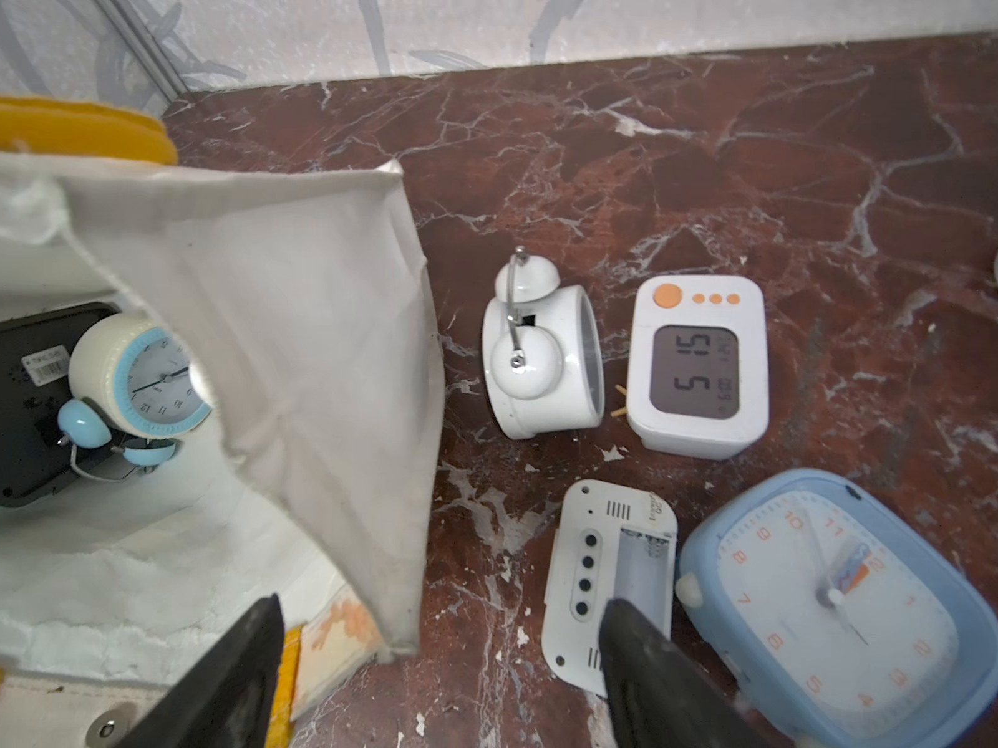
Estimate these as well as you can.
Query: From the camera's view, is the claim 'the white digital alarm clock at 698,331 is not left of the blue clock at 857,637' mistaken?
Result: yes
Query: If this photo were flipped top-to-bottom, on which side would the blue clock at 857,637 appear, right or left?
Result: right
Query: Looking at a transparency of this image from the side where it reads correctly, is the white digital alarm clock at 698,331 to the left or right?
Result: right
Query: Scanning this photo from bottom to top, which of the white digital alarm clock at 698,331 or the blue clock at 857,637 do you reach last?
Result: the white digital alarm clock
